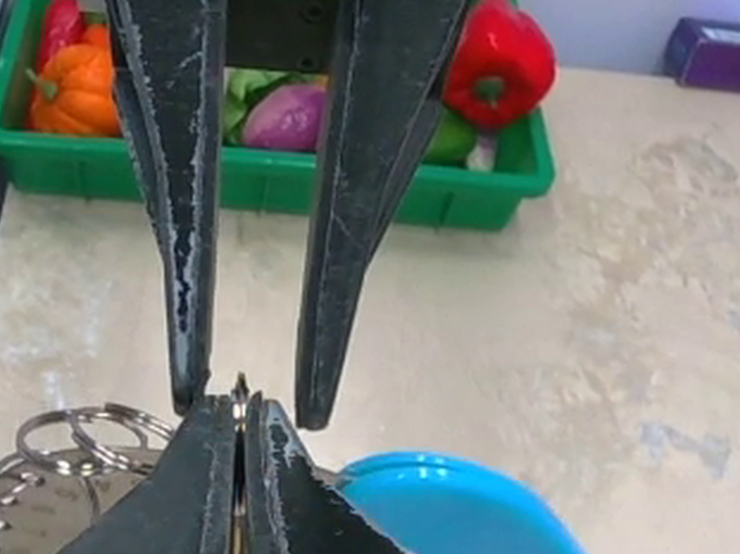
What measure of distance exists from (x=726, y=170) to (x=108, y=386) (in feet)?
1.648

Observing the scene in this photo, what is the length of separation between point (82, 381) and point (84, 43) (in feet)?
0.843

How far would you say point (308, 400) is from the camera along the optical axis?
0.155 metres

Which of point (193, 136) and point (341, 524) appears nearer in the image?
point (341, 524)

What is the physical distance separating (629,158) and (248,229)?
0.308m

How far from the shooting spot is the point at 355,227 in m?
0.147

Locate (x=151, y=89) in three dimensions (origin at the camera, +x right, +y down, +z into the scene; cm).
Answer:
(-3.3, -2.8, 13.8)

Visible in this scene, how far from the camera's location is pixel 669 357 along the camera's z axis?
0.632 metres

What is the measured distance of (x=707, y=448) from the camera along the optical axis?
23.39 inches

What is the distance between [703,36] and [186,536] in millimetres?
789

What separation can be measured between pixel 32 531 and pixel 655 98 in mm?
592

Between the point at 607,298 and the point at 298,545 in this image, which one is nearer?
the point at 298,545

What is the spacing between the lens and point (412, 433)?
22.02 inches

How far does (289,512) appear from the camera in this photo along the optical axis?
9.5cm

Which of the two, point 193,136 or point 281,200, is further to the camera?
point 281,200

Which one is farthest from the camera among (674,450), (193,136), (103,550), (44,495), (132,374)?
(674,450)

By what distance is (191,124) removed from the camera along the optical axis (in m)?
0.140

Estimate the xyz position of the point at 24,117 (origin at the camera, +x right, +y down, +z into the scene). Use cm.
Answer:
(-23.4, -10.8, 61.4)

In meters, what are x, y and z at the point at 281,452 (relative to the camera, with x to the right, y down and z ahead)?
(-0.011, 0.022, 0.115)

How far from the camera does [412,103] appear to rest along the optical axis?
0.474 feet

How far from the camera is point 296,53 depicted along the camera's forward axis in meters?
0.192

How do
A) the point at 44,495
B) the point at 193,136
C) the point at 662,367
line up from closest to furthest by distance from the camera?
the point at 193,136, the point at 44,495, the point at 662,367
